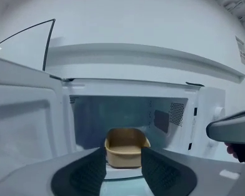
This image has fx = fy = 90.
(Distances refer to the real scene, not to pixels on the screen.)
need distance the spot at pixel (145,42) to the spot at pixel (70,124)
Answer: Roughly 98.4 cm.
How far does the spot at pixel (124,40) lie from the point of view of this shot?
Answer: Maybe 85.7 cm.
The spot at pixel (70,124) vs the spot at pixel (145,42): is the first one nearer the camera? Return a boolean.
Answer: True
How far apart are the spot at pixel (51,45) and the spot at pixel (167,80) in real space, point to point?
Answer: Estimated: 135.6 cm.
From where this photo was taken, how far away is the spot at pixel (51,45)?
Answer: I'd estimate 82.1 cm.
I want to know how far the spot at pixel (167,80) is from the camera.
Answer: Depth: 102.1 cm.
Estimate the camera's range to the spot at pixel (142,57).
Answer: Somewhere near 100.5 cm.
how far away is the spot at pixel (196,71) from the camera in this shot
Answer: Looks like 103.7 cm.
